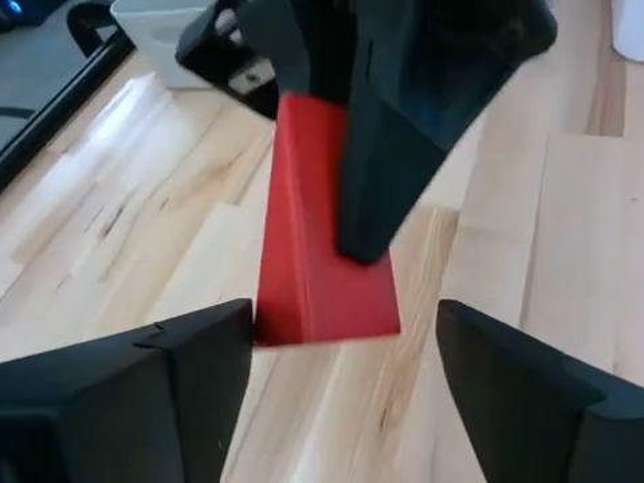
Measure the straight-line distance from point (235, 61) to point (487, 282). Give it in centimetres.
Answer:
About 17.9cm
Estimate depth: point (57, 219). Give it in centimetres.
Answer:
About 35.7cm
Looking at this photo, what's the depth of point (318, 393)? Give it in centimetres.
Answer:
About 23.3cm
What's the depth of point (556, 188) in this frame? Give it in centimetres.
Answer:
About 27.7cm
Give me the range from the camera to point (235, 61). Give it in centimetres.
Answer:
About 16.7cm
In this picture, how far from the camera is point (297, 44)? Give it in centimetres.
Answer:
About 11.8cm
